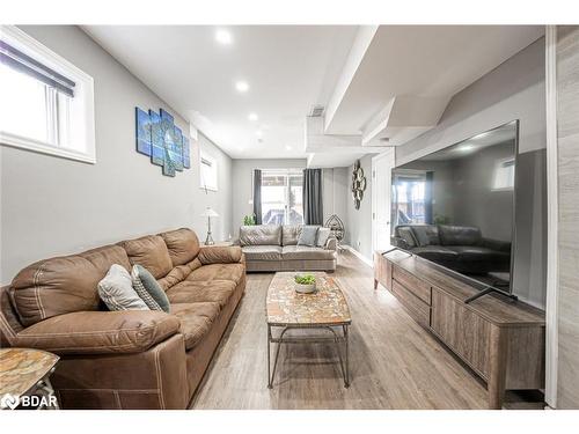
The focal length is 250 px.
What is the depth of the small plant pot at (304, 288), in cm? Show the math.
Edge pixels: (295, 288), (316, 289)
Real size ~ 18.7 cm
Apparent size = sqrt((316 - 295)**2 + (289 - 288)**2) = 21 px
Distance from the camera = focal length * real size / apparent size = 250 * 18.7 / 21 = 222.6 cm
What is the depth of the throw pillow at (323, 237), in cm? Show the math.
Edge pixels: (325, 227), (322, 247)
Real size ~ 39.4 cm
Apparent size = sqrt((325 - 322)**2 + (247 - 227)**2) = 20 px
Distance from the camera = focal length * real size / apparent size = 250 * 39.4 / 20 = 492.5 cm
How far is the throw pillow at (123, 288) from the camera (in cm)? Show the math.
Edge pixels: (113, 263), (140, 310)
Real size ~ 33.1 cm
Apparent size = sqrt((140 - 113)**2 + (310 - 263)**2) = 54 px
Distance from the camera = focal length * real size / apparent size = 250 * 33.1 / 54 = 153.2 cm
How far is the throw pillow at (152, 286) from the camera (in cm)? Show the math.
Edge pixels: (132, 266), (168, 312)
Real size ~ 40.9 cm
Apparent size = sqrt((168 - 132)**2 + (312 - 266)**2) = 58 px
Distance from the camera = focal length * real size / apparent size = 250 * 40.9 / 58 = 176.3 cm
